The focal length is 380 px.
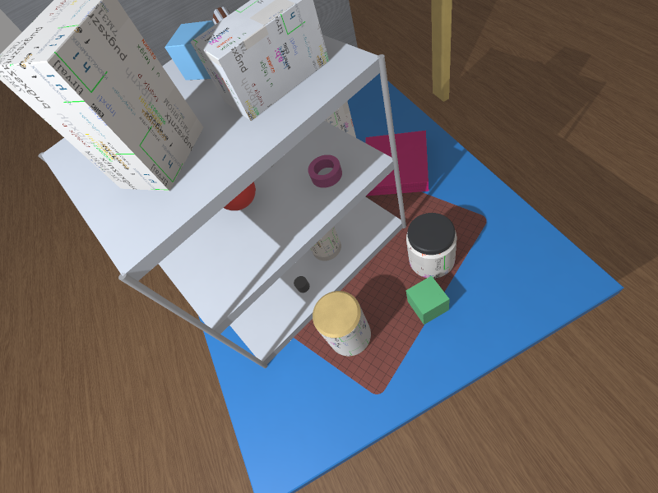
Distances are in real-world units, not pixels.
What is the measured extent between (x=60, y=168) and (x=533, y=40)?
2.398 meters

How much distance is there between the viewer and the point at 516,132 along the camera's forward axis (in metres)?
1.789

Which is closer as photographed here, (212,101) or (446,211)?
(212,101)

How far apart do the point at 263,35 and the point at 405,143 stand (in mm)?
479

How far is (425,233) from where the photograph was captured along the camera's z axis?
606mm

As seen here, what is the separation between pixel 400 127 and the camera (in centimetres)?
87.6

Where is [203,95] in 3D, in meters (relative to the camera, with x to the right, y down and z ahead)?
(-0.161, -0.194, 0.486)

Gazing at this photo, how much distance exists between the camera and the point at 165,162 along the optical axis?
1.306 feet

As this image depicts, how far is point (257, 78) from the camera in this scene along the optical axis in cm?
40.9

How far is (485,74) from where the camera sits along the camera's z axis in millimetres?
2035

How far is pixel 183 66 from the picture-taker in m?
0.493

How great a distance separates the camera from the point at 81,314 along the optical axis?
1.868m

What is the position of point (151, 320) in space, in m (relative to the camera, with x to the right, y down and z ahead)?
(-0.819, 0.340, 1.750)

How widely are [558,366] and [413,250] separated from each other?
97.8 centimetres

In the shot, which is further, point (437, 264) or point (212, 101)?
point (437, 264)

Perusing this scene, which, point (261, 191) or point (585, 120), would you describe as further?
point (585, 120)

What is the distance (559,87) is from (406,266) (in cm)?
174.1
